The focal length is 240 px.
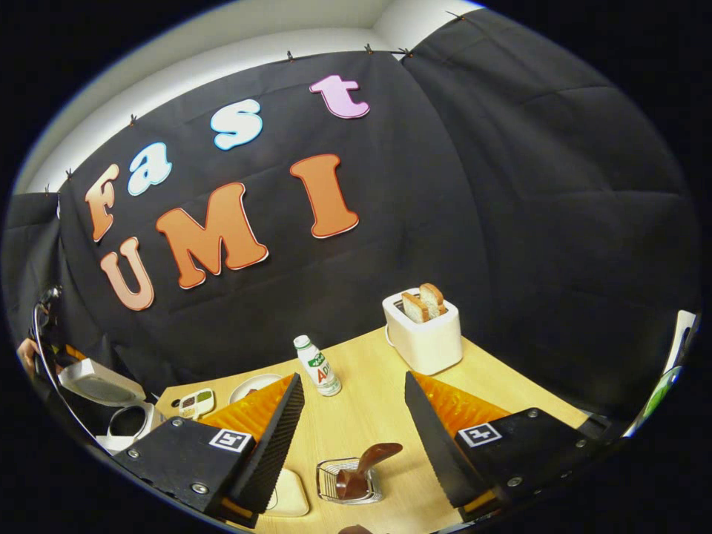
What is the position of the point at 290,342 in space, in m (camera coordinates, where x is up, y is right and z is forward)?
(-0.317, -0.242, 0.819)

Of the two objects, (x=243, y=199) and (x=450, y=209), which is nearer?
(x=243, y=199)

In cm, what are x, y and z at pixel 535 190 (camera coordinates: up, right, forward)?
(27.7, 56.9, 55.3)

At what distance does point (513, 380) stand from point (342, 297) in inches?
24.26

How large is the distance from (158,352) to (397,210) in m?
1.21

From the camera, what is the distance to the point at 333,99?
2.267ft

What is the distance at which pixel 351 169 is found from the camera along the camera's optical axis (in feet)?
2.47

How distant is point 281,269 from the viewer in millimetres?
764

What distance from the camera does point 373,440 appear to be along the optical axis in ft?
1.12

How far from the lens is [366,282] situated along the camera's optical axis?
32.71 inches

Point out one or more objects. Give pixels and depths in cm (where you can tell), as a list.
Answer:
- wooden table [376,400]: 45.7 cm
- wire chopstick holder [346,483]
- rice cooker [120,426]
- pale dish [288,495]
- white toaster [424,337]: 43.9 cm
- small bottle [319,367]: 49.5 cm

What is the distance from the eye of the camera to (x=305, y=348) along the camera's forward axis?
492 mm

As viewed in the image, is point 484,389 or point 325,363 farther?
point 325,363

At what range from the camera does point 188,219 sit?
0.66 metres

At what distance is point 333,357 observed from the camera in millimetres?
708

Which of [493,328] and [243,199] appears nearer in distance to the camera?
[243,199]

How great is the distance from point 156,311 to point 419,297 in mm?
964

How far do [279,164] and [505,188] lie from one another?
2.547 ft
